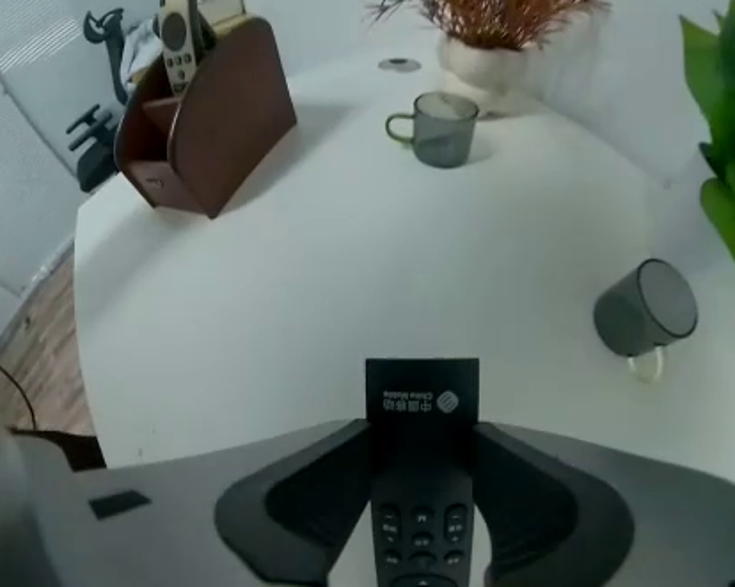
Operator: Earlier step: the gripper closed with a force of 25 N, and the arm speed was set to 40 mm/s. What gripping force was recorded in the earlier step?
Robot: The recorded gripping force was 25 N.
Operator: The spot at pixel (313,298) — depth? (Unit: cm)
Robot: 18.6 centimetres.
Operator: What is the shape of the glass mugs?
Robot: The glass mugs are cylindrical.
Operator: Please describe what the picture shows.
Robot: A gripper holds a black remote control above a white table on which there are two grey glass mugs, a brown holder containing another remote, and a pale vase of reddish-brown dried foliage.
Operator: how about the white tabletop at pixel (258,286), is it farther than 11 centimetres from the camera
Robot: Yes.
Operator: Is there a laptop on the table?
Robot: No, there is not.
